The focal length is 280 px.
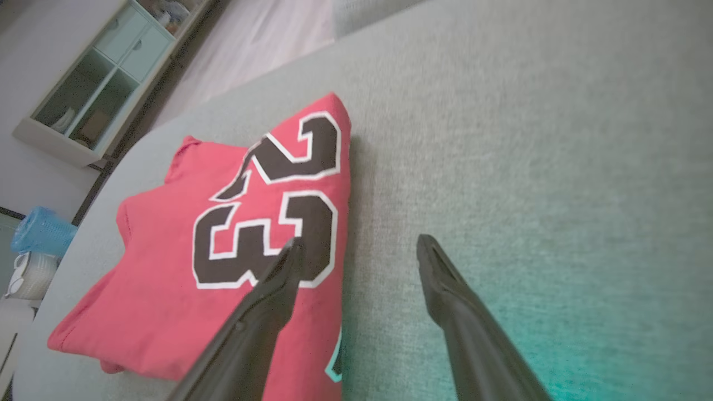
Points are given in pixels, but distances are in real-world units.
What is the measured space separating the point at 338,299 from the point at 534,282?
72 mm

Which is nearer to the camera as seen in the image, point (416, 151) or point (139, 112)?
point (416, 151)

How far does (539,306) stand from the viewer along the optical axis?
0.092 meters

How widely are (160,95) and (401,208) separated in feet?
8.511

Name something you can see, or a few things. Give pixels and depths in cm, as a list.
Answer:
- garment (223, 251): 12.5 cm

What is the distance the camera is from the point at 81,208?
167.1 centimetres

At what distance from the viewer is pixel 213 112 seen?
1.084ft

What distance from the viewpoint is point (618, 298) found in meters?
0.083

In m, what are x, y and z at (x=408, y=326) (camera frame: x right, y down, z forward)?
(0.021, 0.042, 0.110)

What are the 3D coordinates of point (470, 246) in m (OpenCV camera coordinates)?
(0.046, 0.010, 0.110)

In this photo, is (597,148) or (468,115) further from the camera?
(468,115)

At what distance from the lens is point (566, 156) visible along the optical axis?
0.351 feet

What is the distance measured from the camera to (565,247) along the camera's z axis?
9.5 cm

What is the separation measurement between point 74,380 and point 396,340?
32.2 cm

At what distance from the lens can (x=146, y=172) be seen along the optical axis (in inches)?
13.85

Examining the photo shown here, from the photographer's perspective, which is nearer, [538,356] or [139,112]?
[538,356]

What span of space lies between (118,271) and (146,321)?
0.061 metres

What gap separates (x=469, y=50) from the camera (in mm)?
159
